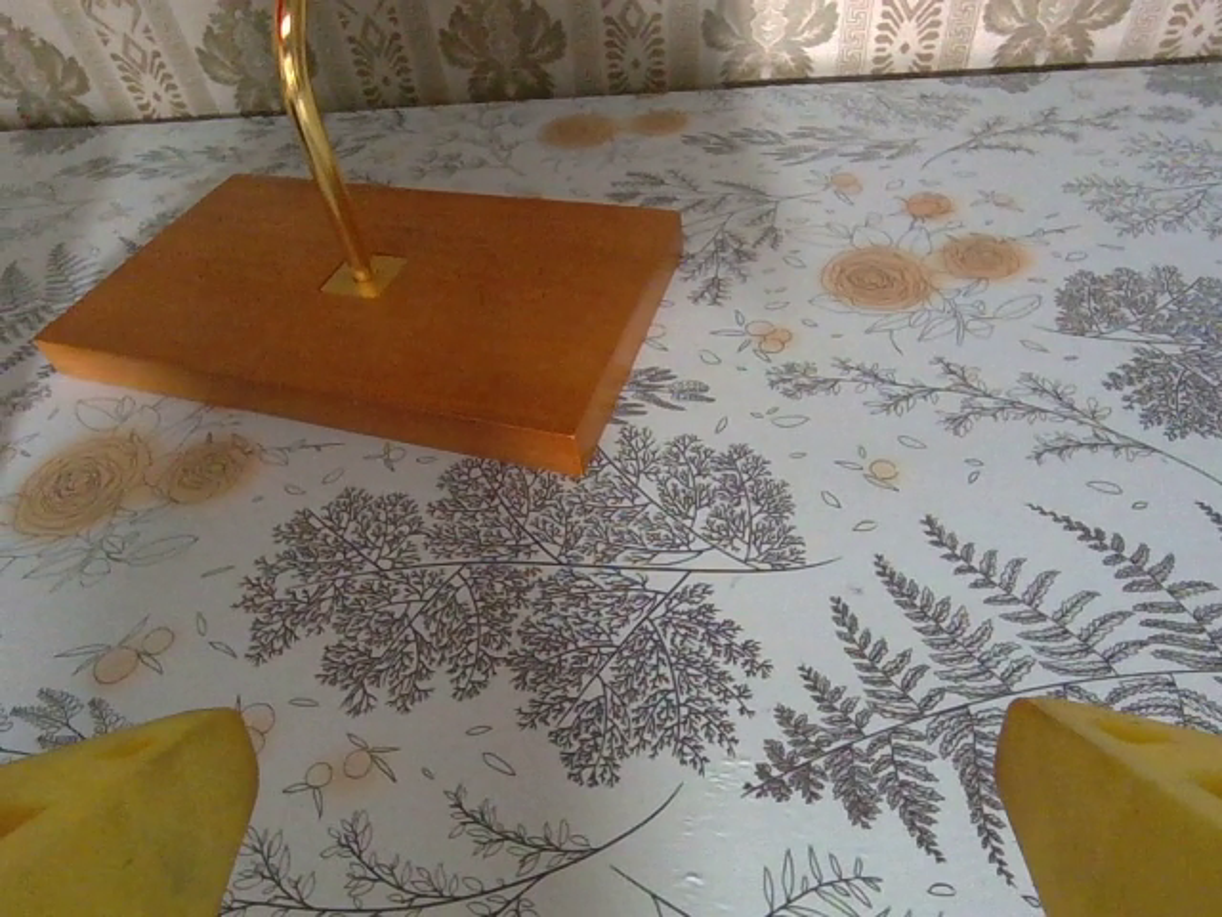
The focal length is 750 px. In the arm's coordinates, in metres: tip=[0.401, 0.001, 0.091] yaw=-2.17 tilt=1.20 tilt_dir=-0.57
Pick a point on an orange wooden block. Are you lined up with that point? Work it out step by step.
Orange wooden block: at (493, 352)
Spot straight below the gripper: (657, 897)
Gap right in the picture ≈ -0.043 m
Gap up in the picture ≈ 0.152 m
Picture right, in the arm's axes = (cos(yaw), sin(yaw)) = (cos(-2.17), sin(-2.17)) = (-0.564, -0.826)
Picture up, in the arm's axes = (-sin(yaw), cos(yaw)) = (0.826, -0.564)
Move = gap right × picture right + gap up × picture up = -0.043 × (-0.564, -0.826) + 0.152 × (0.826, -0.564) = (0.150, -0.050) m
Goal = tip + move = (0.401, 0.001) + (0.150, -0.050) = (0.551, -0.049) m
Distance to move = √(0.150² + (-0.050)²) = 0.158 m
Lined up (within 0.02 m)? 0.158 ≥ 0.02, so no
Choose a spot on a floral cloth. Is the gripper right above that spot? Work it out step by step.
Floral cloth: at (902, 488)
Spot straight below the gripper: (657, 897)
Gap right in the picture ≈ 0.075 m
Gap up in the picture ≈ 0.100 m
Picture right, in the arm's axes = (cos(yaw), sin(yaw)) = (cos(-2.17), sin(-2.17)) = (-0.564, -0.826)
Picture up, in the arm's axes = (-sin(yaw), cos(yaw)) = (0.826, -0.564)
Move = gap right × picture right + gap up × picture up = 0.075 × (-0.564, -0.826) + 0.100 × (0.826, -0.564) = (0.040, -0.118) m
Goal = tip + move = (0.401, 0.001) + (0.040, -0.118) = (0.441, -0.117) m
Distance to move = √(0.040² + (-0.118)²) = 0.125 m
Lined up (within 0.02 m)? 0.125 ≥ 0.02, so no
